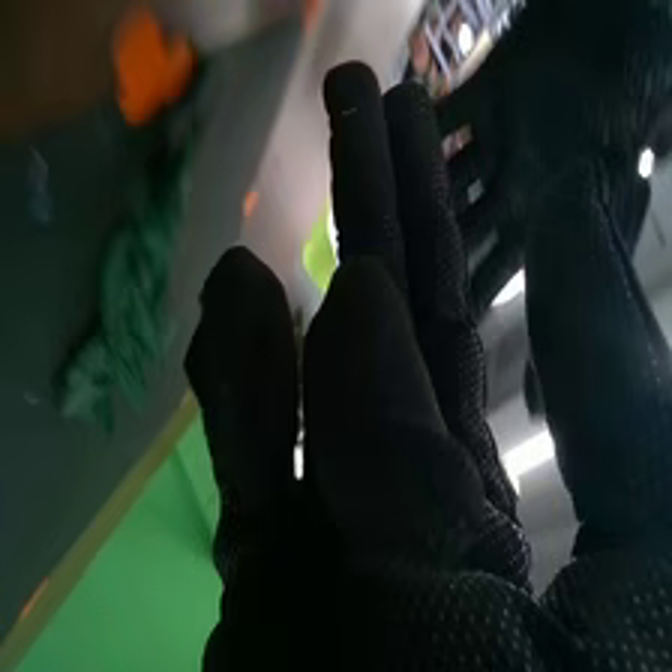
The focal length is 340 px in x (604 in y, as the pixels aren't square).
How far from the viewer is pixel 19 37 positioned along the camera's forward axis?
6.7cm

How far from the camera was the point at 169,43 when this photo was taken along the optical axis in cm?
10.1

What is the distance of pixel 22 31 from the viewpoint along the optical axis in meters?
0.07

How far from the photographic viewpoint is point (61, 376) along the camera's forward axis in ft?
0.47
